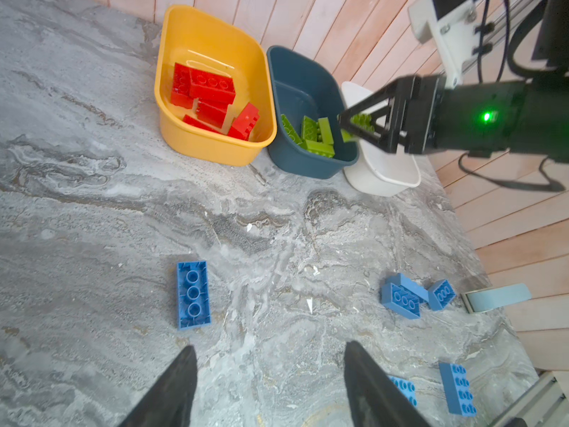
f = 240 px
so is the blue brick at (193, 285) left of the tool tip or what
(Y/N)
Y

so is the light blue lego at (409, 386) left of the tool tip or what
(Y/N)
N

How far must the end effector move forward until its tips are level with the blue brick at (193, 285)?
Close to 13.4 cm.

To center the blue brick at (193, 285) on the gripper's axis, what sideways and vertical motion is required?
You'd move 8.3 cm left and 8.6 cm down.

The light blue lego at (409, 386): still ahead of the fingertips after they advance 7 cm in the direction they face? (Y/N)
Y

